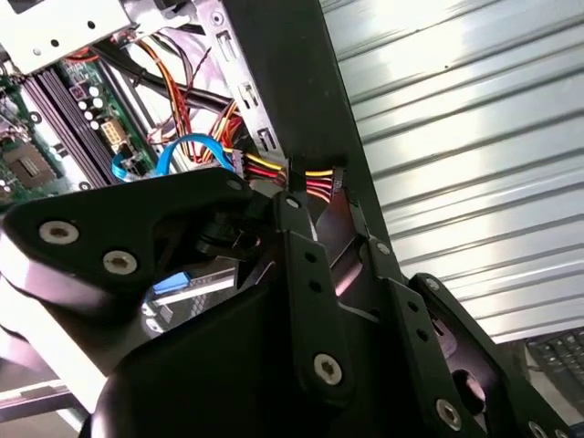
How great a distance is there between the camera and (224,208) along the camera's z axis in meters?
0.105

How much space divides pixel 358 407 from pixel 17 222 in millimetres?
73

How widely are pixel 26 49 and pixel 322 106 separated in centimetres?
13.6

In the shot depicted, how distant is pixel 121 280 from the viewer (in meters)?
0.066

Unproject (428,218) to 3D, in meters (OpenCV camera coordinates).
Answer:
(0.149, 0.001, 0.390)

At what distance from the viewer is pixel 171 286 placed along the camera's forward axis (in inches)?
9.49

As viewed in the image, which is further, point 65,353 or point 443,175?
point 443,175

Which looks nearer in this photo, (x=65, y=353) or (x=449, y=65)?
(x=65, y=353)

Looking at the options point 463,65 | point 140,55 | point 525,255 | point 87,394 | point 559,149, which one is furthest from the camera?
point 525,255

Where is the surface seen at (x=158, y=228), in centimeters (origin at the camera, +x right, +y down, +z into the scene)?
(-3.2, 0.3, 8.6)

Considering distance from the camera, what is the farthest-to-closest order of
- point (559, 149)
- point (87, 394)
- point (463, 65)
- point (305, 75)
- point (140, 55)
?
point (559, 149), point (463, 65), point (140, 55), point (305, 75), point (87, 394)

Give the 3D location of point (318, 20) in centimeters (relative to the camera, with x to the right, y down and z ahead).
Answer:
(1.1, -7.8, 14.2)

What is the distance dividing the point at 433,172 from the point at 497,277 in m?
0.170

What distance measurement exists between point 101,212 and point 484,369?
0.336 feet

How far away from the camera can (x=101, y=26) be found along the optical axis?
15.5 centimetres

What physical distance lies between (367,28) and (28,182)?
0.356 metres

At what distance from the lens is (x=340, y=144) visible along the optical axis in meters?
0.168

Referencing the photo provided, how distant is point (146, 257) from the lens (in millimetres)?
73

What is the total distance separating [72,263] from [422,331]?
77mm

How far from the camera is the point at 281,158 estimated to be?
0.176 metres

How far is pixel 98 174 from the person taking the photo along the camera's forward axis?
0.347 metres

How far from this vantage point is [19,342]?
76mm
